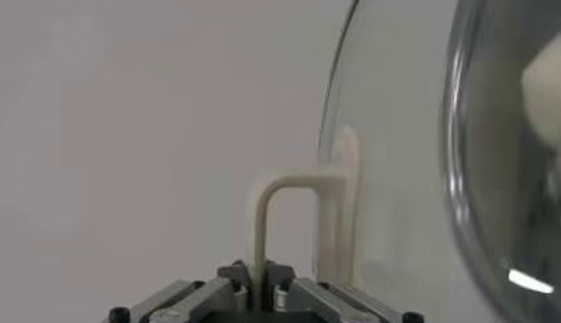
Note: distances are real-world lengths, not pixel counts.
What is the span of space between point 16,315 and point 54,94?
0.313m

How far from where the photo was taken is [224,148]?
1.762ft

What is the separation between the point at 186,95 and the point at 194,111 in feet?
0.070

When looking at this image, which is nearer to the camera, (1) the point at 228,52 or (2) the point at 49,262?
(1) the point at 228,52

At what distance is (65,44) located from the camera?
0.491 metres

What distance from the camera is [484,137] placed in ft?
1.013

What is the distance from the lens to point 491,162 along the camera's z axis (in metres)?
0.306

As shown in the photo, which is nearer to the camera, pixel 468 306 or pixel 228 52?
pixel 228 52

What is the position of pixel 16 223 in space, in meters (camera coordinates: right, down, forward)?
(-0.340, 0.080, 0.542)

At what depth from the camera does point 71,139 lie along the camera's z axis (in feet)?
1.708

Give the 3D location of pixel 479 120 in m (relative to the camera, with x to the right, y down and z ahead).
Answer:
(0.131, -0.028, 0.311)

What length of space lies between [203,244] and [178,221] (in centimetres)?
4.4

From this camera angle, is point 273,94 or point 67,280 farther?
point 67,280

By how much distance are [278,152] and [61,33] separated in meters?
0.287

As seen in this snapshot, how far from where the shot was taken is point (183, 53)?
0.505 m

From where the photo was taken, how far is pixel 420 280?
57.8cm

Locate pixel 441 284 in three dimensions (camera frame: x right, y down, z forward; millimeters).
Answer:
(198, 153, 577)

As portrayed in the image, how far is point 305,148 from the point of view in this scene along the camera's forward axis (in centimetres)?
54.1

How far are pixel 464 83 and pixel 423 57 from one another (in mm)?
209

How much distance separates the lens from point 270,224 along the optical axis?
0.560m

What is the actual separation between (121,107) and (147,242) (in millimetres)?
174
